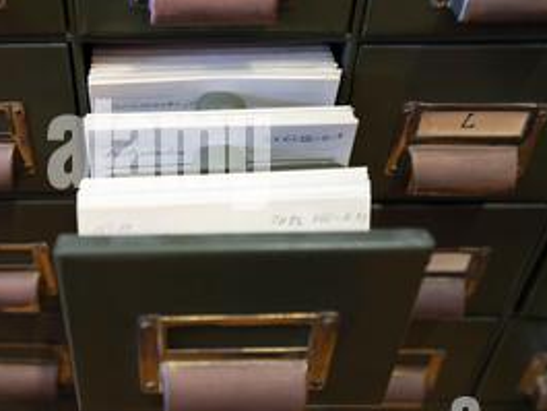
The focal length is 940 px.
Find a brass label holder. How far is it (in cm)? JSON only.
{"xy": [226, 354], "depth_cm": 42.8}
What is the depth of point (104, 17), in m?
0.43
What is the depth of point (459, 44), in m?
0.44
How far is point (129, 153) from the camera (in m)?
0.42
